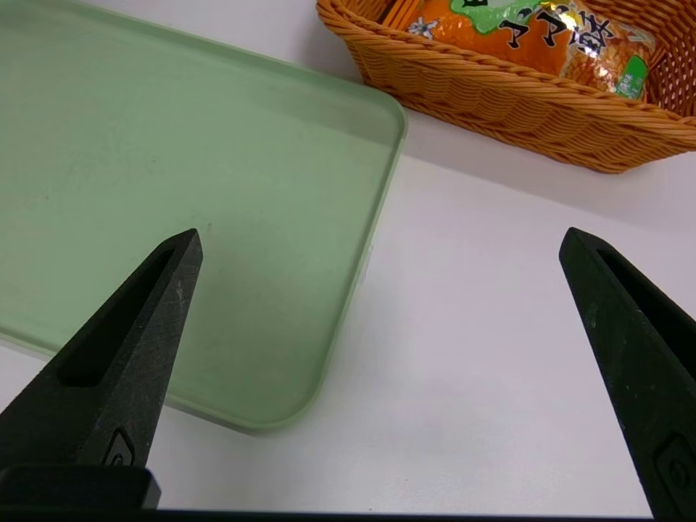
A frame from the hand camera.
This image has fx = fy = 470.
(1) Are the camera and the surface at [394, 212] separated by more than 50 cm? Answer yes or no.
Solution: No
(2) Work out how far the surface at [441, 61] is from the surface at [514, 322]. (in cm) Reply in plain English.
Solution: It's about 17.4 cm.
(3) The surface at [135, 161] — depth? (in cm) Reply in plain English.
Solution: Around 34.1 cm.
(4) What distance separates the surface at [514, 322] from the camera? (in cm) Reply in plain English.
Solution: About 31.6 cm from the camera.
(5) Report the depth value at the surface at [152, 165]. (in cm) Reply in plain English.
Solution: Estimated at 34.1 cm.
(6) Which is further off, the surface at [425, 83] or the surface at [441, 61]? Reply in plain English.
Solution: It's the surface at [425, 83].
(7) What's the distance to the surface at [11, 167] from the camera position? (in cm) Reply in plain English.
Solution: The camera is 32.9 cm from the surface at [11, 167].
